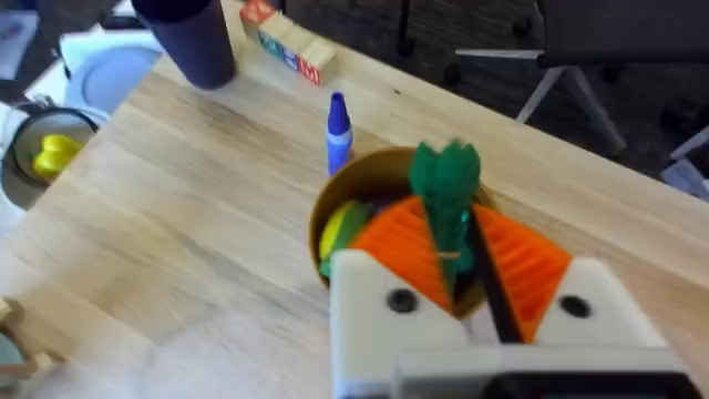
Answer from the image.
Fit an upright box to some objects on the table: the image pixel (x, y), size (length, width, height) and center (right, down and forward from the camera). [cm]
wooden letter block: [318, 62], [3.6, 3.1, 3.1], [-3.7, -14.3, 43.4] cm
wooden letter block: [296, 40], [3.6, 2.8, 2.9], [-6.2, -16.2, 44.1] cm
wooden letter block: [270, 32], [3.6, 3.0, 2.8], [-8.4, -17.8, 44.8] cm

